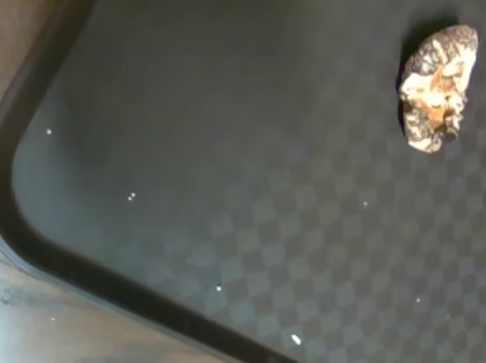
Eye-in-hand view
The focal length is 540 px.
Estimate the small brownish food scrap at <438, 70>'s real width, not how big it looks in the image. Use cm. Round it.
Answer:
3 centimetres.
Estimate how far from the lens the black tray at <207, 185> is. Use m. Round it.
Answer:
0.27 metres.
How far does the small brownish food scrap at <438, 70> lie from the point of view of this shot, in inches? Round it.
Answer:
11 inches.
